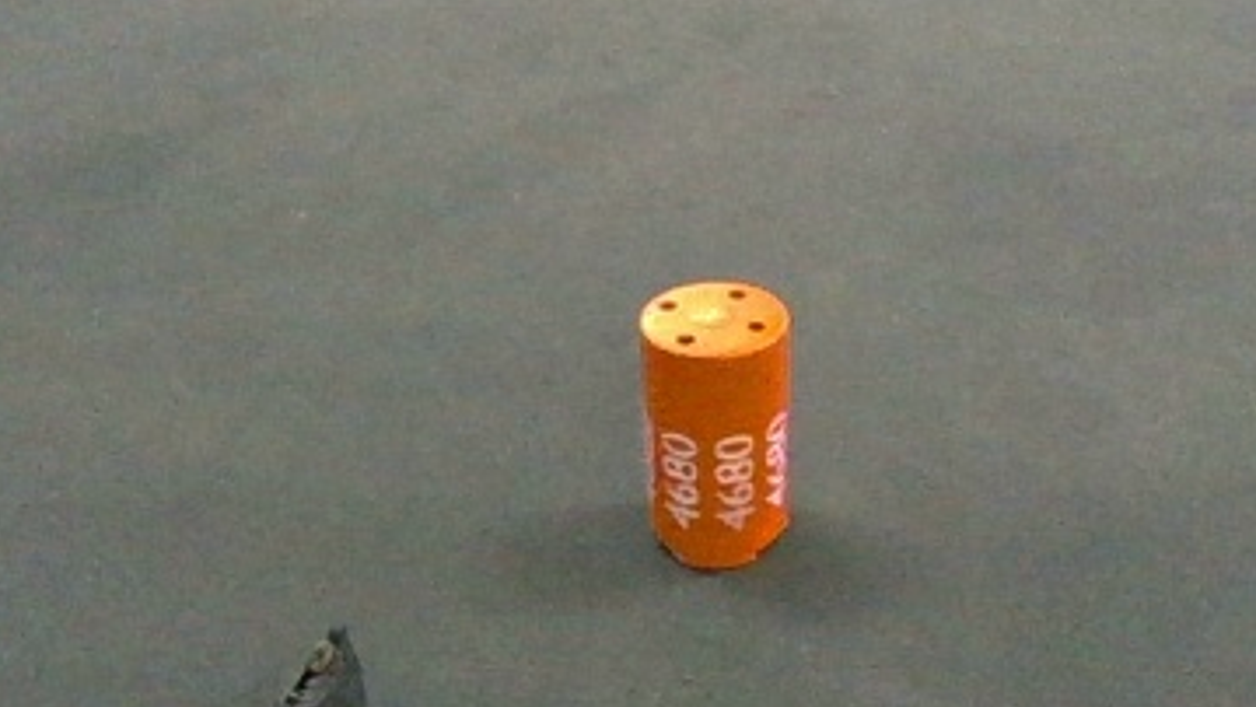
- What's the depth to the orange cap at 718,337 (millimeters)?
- about 411 mm
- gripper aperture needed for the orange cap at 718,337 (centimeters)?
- about 4.1 cm
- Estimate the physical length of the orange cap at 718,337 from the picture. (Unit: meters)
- about 0.091 m
